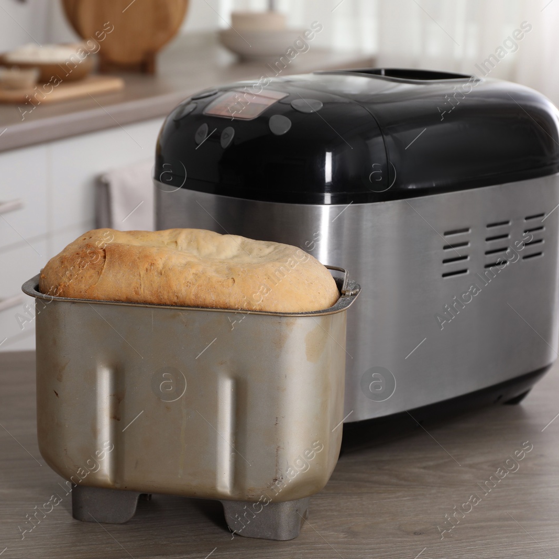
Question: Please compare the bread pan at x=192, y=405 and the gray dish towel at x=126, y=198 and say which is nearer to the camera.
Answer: The bread pan

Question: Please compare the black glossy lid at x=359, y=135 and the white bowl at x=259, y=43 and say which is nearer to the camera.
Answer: The black glossy lid

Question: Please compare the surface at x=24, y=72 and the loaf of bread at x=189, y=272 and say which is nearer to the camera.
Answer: The loaf of bread at x=189, y=272

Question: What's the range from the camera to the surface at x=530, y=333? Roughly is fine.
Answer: ~97 centimetres

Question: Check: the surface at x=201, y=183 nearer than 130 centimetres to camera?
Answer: Yes

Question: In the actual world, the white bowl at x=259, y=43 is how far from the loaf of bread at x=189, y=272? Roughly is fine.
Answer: ~144 centimetres

